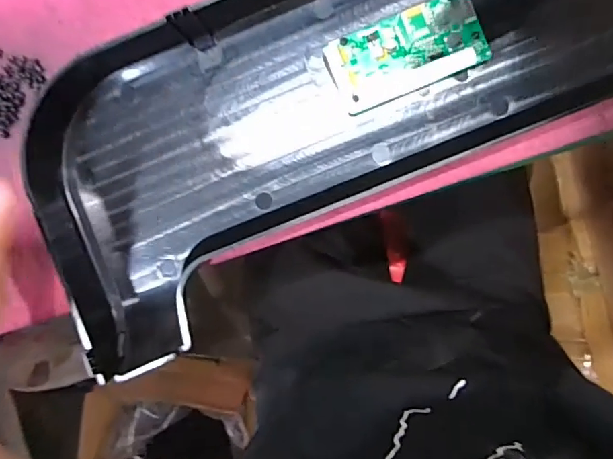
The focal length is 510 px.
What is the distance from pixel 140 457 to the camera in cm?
103.0

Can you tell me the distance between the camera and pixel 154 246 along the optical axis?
344 mm

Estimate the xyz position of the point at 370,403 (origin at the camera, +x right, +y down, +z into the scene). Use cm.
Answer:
(5.2, 13.9, 41.6)

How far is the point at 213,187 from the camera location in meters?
0.338

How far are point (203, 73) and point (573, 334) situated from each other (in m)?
0.819

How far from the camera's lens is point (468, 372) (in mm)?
434

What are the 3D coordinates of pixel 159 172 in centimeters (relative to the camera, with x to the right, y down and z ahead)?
(-9.6, -3.8, 33.8)

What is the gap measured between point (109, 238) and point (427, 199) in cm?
42.6

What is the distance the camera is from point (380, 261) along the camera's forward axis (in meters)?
0.638

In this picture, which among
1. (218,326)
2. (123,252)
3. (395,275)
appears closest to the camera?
(123,252)

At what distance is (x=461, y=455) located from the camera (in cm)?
34.9

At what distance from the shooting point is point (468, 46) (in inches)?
12.18

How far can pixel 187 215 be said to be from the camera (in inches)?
13.38

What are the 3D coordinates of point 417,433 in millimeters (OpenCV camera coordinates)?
(82, 150, 381)

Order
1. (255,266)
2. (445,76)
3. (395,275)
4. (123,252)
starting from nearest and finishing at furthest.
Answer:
1. (445,76)
2. (123,252)
3. (255,266)
4. (395,275)

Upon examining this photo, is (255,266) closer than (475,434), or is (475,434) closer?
(475,434)

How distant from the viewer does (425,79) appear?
0.317 m

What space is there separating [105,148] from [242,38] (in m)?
0.115

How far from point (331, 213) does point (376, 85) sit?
87 millimetres

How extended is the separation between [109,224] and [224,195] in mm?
80

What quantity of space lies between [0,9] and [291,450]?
1.203ft

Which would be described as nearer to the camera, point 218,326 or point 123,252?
point 123,252

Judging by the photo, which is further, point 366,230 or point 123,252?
point 366,230
